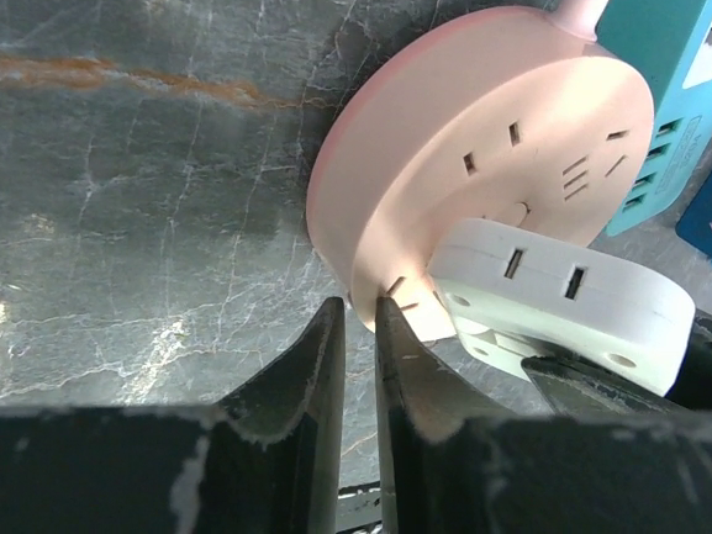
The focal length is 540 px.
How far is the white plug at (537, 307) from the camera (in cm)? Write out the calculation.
Actual size ~ 5.2 cm
Endpoints: (433, 278), (685, 350)
Size in the image = sqrt((685 - 433)**2 + (350 - 278)**2) = 262 px
Depth = focal length * actual size / size in the image = 540 * 5.2 / 262 = 10.7 cm
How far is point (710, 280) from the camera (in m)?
0.474
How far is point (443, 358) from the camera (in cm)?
26.0
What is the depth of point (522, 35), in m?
0.119
